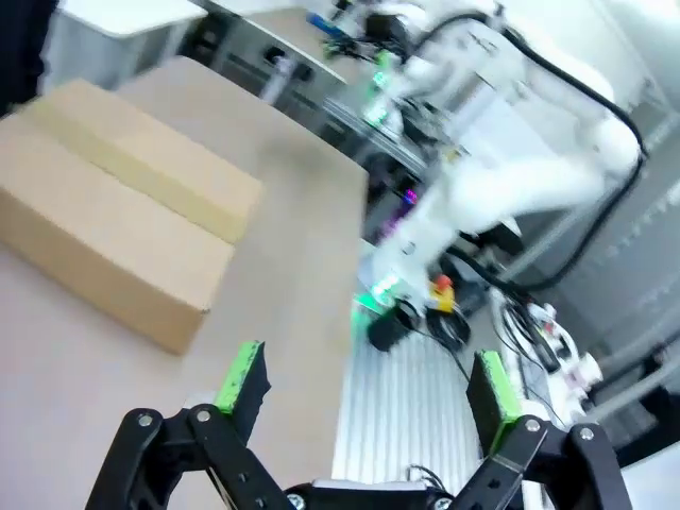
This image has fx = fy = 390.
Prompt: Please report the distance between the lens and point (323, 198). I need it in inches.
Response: 32.1 inches

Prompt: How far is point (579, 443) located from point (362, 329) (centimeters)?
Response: 79.0 centimeters

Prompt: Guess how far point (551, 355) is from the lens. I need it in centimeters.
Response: 103.6 centimeters

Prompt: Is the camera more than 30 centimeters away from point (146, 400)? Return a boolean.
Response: True

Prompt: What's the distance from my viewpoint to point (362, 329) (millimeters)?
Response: 862 millimeters

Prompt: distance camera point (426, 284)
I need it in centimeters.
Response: 95.0 centimeters

